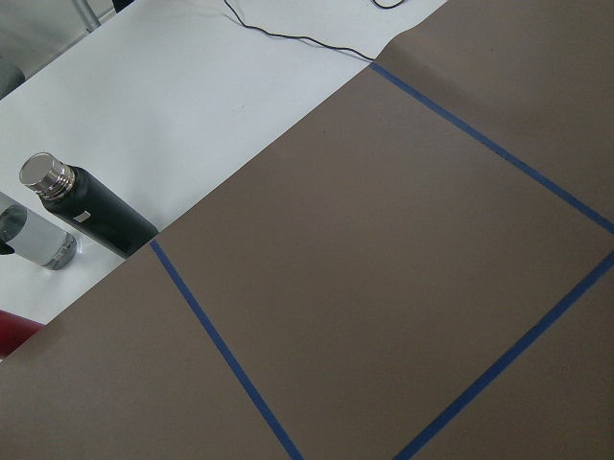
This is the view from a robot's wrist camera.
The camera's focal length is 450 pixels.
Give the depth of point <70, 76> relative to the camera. 98.2cm
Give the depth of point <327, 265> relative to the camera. 52.9cm
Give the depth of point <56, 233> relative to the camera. 73.2cm
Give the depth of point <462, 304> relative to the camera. 47.2cm
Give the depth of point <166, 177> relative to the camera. 79.0cm
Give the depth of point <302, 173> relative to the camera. 59.4cm
